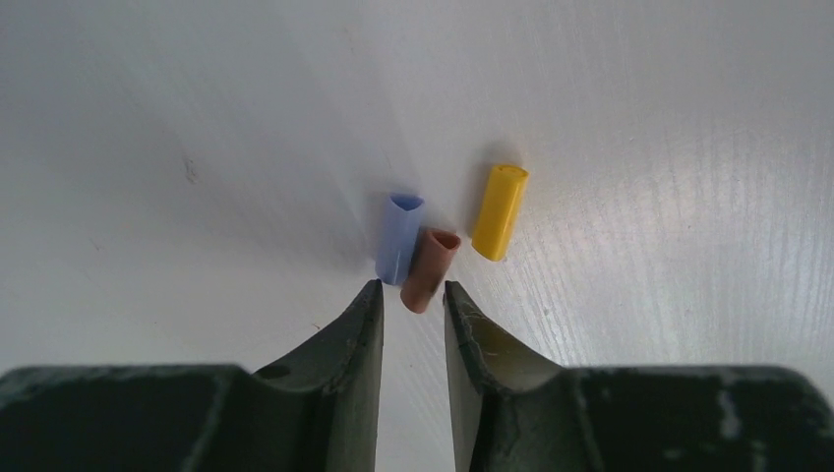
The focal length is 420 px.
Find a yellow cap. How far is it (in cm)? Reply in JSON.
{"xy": [507, 176], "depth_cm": 13.1}
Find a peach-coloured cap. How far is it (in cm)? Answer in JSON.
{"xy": [439, 241], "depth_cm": 14.7}
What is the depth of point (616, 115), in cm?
13.0
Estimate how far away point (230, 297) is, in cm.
15.7
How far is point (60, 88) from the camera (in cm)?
11.6
